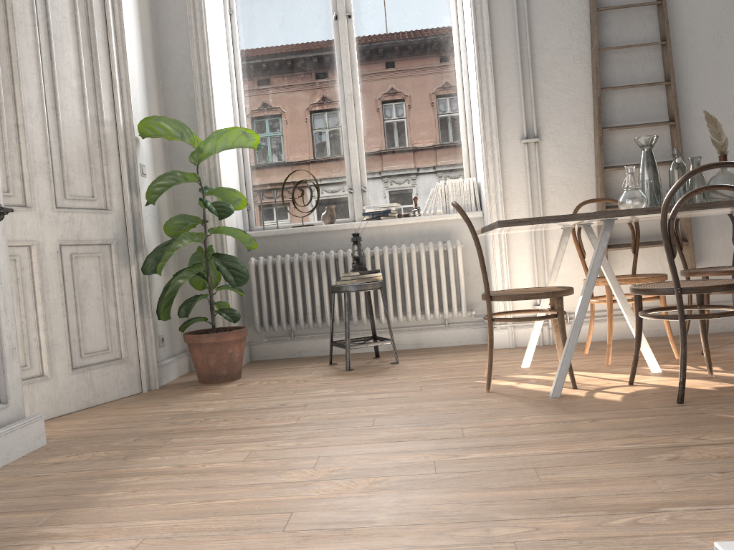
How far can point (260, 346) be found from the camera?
4661 mm

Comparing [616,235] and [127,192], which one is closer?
[127,192]

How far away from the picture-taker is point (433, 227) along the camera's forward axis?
4550mm

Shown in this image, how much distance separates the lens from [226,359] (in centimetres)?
382

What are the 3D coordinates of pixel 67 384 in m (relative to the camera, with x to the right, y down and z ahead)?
(-1.56, 0.54, 3.31)

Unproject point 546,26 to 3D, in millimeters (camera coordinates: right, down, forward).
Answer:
(1179, -1672, 4174)

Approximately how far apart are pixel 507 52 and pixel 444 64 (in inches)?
25.5

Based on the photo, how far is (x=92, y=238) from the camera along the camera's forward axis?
3.49 meters

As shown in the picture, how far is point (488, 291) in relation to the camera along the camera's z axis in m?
2.99

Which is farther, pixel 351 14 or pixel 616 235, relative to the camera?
pixel 351 14

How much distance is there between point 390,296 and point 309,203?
3.00ft

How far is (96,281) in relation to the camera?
139 inches

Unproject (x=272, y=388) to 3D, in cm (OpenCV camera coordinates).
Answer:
(-52, 60, 352)

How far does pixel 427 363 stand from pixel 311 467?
1.90 meters

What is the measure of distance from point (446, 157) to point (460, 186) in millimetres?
357

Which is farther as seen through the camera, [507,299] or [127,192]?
[127,192]

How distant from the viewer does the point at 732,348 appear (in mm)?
3551

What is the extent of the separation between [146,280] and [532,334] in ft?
7.44

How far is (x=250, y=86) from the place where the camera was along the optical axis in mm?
4853

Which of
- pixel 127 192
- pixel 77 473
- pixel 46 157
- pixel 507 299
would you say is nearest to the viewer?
pixel 77 473

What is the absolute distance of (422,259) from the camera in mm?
4383

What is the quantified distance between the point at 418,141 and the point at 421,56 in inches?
24.7

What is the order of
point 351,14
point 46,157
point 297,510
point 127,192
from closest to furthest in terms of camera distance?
point 297,510 → point 46,157 → point 127,192 → point 351,14
